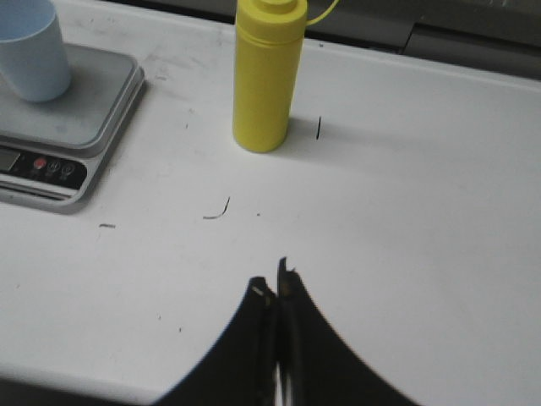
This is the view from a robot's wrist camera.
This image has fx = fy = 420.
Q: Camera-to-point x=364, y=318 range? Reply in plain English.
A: Somewhere near 14.9 inches.
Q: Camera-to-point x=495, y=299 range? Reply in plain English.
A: Somewhere near 15.8 inches.
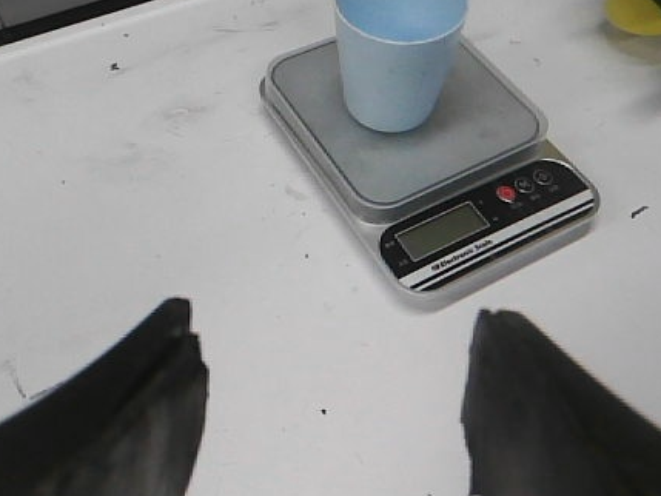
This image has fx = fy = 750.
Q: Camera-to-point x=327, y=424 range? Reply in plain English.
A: Somewhere near 15.6 inches.
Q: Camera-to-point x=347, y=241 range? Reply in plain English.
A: Somewhere near 18.1 inches.
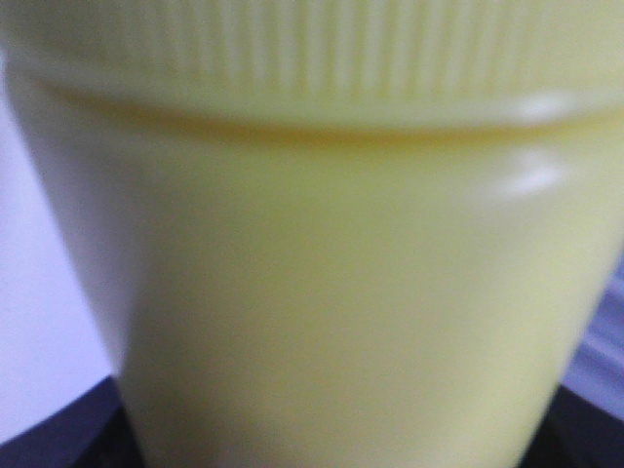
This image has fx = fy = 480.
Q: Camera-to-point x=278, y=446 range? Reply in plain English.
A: Somewhere near 2.4 inches.
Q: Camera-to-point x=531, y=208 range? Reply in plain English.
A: Somewhere near 5.9 inches.
